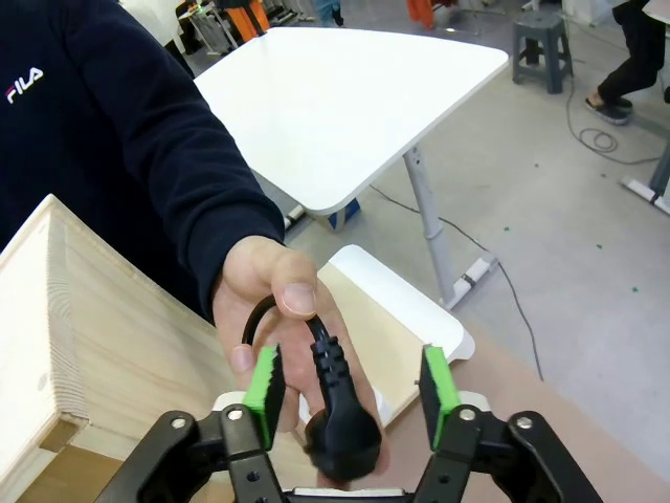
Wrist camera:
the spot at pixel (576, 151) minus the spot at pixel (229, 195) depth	4.4 feet
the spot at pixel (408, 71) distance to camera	2.8 feet
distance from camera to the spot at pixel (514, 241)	4.9 feet
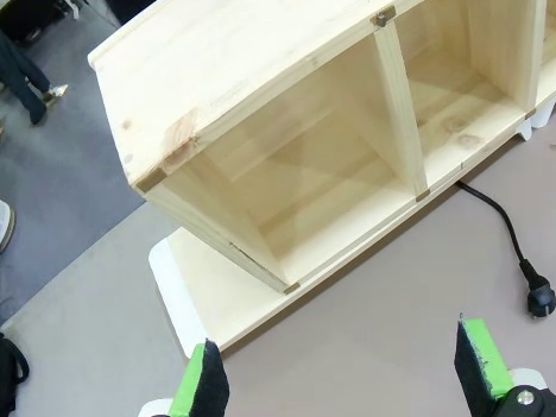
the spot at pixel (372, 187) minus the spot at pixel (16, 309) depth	-5.3 feet
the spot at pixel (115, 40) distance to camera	1.2 feet
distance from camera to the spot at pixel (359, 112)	1.6 feet
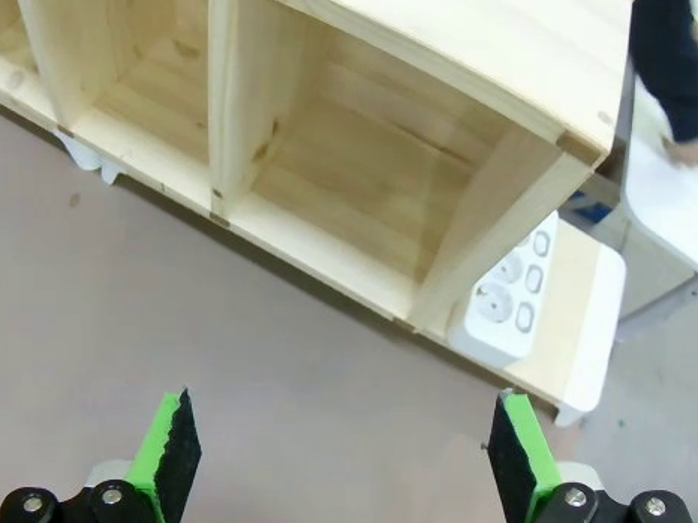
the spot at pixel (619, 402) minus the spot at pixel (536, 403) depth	3.5 feet
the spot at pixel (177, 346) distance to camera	1.6 feet
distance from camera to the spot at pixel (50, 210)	1.7 feet
